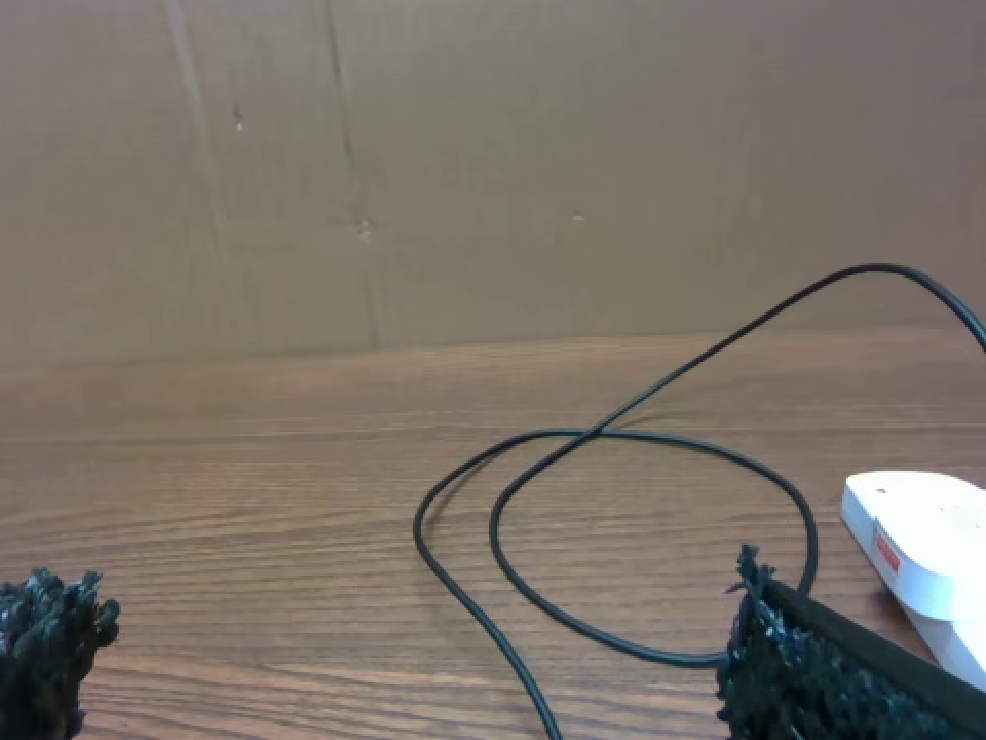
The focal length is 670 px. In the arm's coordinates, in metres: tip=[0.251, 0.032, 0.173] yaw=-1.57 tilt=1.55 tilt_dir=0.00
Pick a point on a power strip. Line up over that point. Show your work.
Power strip: at (982, 576)
Where the gripper would land: below the picture
Error right in the picture ≈ 0.203 m
Error up in the picture ≈ 0.126 m
Picture right, in the arm's axes = (cos(yaw), sin(yaw)) = (cos(-1.57), sin(-1.57)) = (0.001, -1.000)
Picture up, in the arm's axes = (-sin(yaw), cos(yaw)) = (1.000, 0.001)
Move = error right × picture right + error up × picture up = 0.203 × (0.001, -1.000) + 0.126 × (1.000, 0.001) = (0.126, -0.203) m
Target = tip + move = (0.251, 0.032) + (0.126, -0.203) = (0.377, -0.171) m
Length of the move = √(0.126² + (-0.203)²) = 0.239 m
Lined up before moving (within 0.02 m)? 0.239 ≥ 0.02, so no
